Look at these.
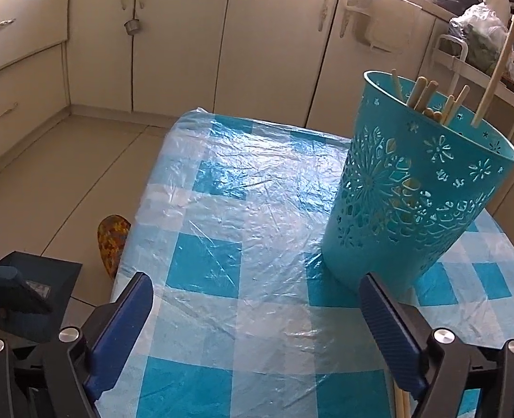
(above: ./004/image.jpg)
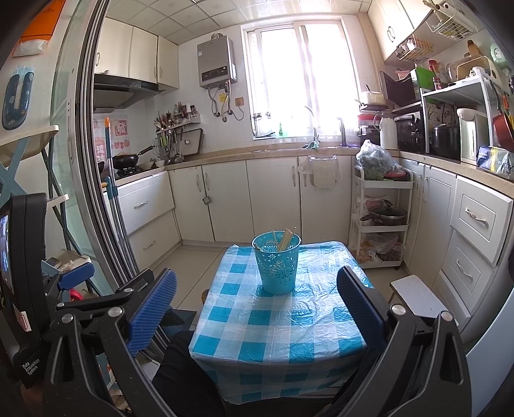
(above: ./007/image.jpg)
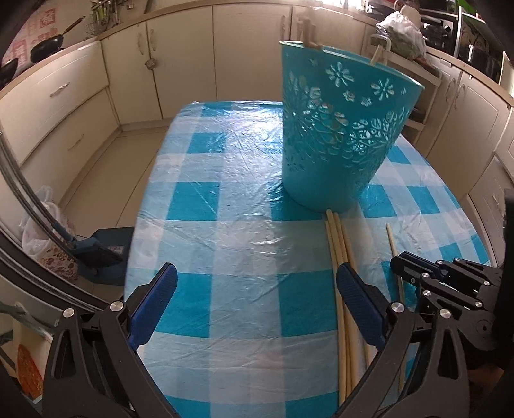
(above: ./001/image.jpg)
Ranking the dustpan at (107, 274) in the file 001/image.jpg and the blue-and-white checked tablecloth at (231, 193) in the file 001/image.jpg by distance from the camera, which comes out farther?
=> the dustpan
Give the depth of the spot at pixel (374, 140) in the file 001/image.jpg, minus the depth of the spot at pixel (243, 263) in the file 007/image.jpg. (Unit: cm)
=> -60.2cm
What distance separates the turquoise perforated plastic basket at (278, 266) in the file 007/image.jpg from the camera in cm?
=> 50.6cm
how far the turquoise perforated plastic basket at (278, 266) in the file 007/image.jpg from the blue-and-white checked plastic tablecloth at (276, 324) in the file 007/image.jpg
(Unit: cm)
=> 15.4cm
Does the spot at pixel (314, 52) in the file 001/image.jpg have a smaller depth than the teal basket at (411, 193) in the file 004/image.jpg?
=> yes
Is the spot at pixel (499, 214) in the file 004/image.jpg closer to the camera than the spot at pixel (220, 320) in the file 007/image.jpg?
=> no
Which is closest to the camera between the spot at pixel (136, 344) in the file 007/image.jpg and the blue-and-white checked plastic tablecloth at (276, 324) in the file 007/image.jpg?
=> the spot at pixel (136, 344) in the file 007/image.jpg
